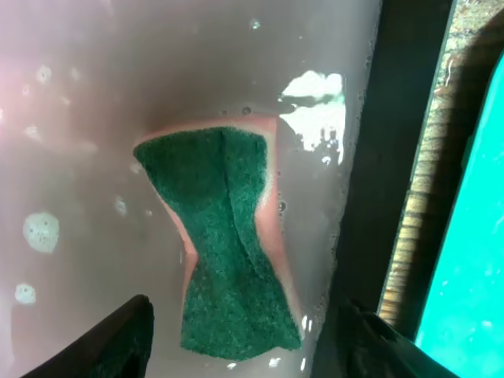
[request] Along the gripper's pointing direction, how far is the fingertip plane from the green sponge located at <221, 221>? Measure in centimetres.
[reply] ~2.7 cm.
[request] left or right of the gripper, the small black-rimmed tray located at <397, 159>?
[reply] Right.
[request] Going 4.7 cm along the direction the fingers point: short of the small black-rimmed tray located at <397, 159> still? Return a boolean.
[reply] False
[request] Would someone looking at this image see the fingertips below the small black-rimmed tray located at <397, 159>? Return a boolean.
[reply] True.
